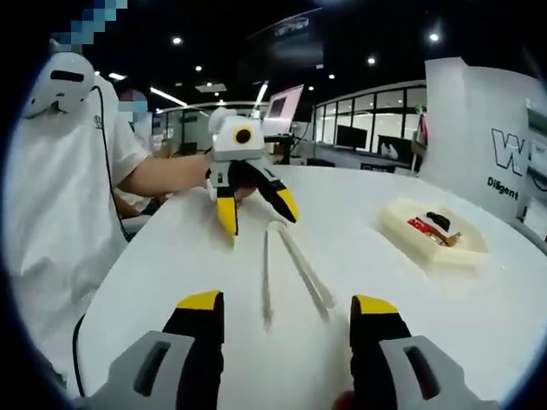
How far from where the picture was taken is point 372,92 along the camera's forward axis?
3520mm

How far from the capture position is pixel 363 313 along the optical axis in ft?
0.235

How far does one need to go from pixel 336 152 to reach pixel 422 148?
4.346 ft

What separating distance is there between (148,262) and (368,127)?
16.220ft

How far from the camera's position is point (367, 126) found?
3.943 meters

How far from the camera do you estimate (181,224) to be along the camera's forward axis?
24.4cm

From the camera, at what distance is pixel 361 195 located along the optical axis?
40.6 cm

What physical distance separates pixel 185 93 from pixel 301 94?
5.565 m

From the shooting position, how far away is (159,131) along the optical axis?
449.0 centimetres

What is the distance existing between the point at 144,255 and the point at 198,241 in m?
0.072

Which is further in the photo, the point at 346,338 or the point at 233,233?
the point at 233,233

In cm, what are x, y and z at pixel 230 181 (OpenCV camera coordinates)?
(-6.2, -3.4, 25.6)

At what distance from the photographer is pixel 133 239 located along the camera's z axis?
192mm

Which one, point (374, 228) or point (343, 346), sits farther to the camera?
point (374, 228)

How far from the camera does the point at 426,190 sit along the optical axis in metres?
0.578

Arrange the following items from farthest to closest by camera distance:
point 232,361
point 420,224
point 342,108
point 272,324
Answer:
point 342,108 → point 420,224 → point 272,324 → point 232,361

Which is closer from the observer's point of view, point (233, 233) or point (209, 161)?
point (233, 233)

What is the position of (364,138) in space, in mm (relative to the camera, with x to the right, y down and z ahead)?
(1528, -1157, 2690)

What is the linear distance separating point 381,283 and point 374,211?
0.201 meters

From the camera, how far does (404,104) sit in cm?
269.3

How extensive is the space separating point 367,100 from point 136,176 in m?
5.165

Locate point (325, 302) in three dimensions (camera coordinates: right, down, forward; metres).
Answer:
(0.041, 0.078, 0.126)

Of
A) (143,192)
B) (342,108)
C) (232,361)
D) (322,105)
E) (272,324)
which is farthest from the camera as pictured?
(322,105)
